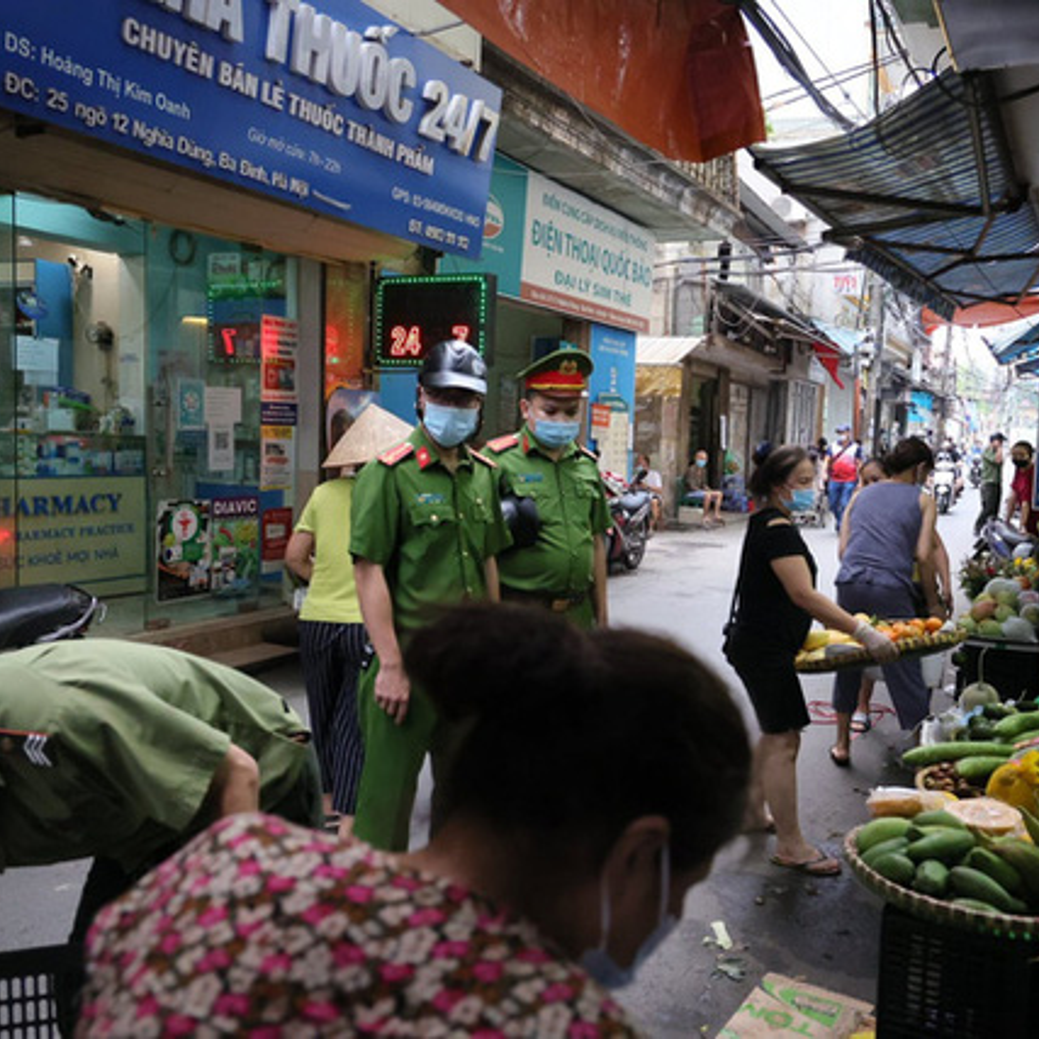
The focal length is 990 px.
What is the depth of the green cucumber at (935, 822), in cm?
286.9
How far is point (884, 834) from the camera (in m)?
2.89
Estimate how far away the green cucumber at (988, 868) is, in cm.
257.6
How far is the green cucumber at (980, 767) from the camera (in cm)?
371.5
